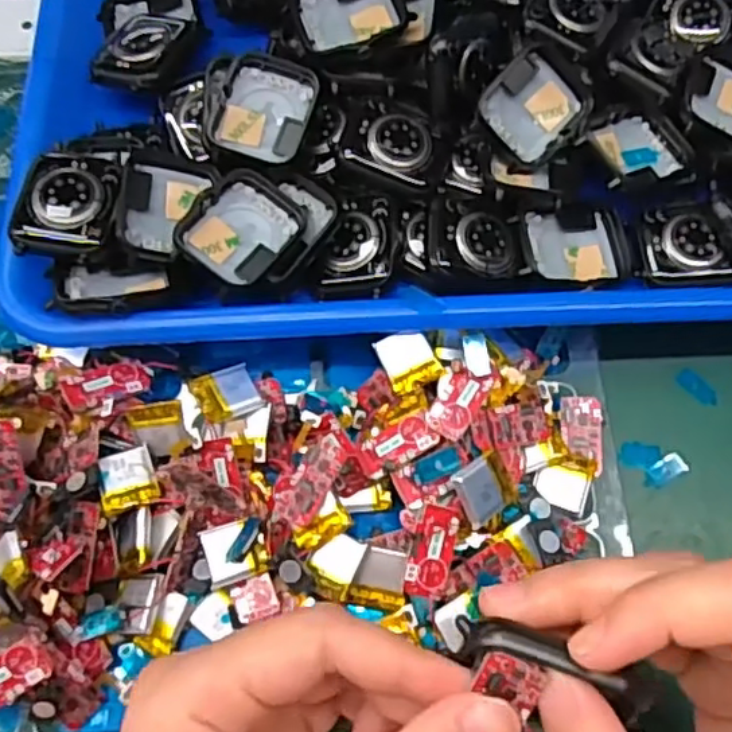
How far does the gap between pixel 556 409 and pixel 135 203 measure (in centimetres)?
17.2

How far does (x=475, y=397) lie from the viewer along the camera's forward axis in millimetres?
269

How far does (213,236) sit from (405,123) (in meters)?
0.085

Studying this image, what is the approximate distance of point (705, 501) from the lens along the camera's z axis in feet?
0.941

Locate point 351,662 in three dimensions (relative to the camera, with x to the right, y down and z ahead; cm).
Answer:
(-0.3, 7.0, 19.1)

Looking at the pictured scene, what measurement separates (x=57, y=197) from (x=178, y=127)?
0.058 metres

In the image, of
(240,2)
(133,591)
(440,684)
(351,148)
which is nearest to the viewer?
(440,684)

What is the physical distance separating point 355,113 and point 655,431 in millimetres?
168

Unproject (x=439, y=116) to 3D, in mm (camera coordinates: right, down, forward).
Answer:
(29, -98, 297)

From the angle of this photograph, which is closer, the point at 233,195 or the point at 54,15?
the point at 233,195

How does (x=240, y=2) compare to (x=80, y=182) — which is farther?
(x=240, y=2)

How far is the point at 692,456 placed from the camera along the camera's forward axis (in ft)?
0.957

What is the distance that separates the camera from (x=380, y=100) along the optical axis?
0.295 meters

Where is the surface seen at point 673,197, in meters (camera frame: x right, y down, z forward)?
(0.121, -0.067, 0.299)

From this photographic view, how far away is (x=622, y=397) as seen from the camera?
0.301m

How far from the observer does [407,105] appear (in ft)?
0.982

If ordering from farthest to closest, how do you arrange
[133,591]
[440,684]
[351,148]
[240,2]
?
1. [240,2]
2. [351,148]
3. [133,591]
4. [440,684]

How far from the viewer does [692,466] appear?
0.953 ft

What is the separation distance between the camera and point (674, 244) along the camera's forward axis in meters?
0.291

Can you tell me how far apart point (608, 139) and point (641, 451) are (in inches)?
4.79

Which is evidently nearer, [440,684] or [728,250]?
[440,684]

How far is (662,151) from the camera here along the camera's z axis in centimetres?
30.4

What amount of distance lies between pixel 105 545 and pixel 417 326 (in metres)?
0.127
